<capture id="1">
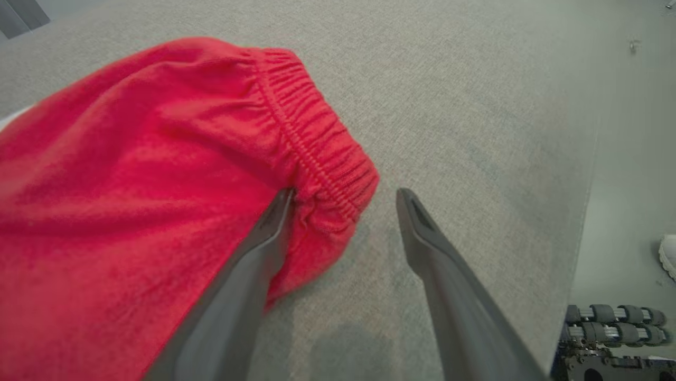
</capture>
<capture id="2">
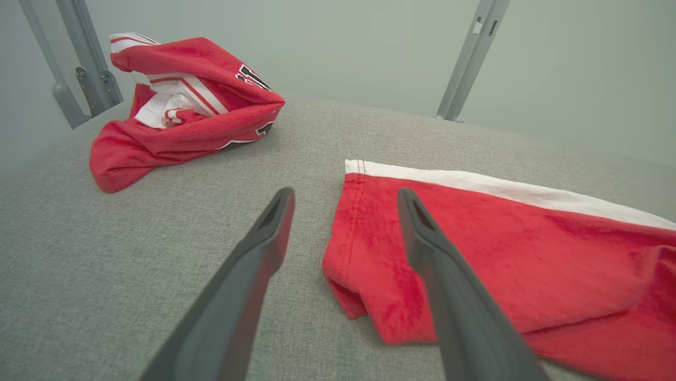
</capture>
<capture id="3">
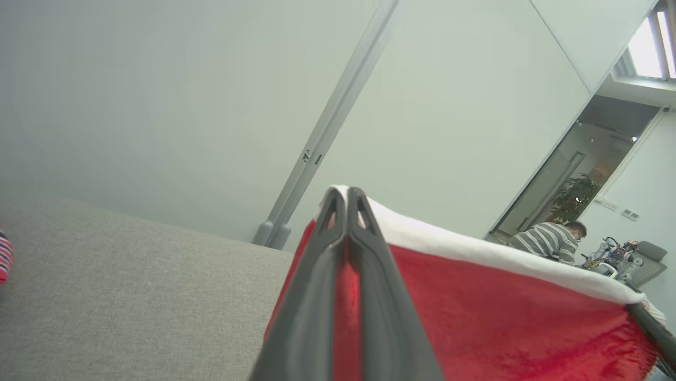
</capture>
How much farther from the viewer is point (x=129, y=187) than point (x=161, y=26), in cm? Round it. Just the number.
11
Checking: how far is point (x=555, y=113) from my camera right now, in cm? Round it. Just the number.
100
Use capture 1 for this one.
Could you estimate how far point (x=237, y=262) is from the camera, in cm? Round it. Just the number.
7
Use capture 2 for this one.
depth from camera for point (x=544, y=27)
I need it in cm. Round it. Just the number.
57
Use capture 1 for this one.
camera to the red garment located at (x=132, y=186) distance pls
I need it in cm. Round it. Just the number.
11
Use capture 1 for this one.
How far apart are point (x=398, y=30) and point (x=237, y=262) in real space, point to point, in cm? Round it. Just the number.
22
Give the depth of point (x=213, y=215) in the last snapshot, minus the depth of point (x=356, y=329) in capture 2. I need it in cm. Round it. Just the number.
53
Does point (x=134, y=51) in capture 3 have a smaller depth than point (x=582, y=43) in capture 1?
no
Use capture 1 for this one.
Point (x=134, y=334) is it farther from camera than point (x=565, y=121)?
no
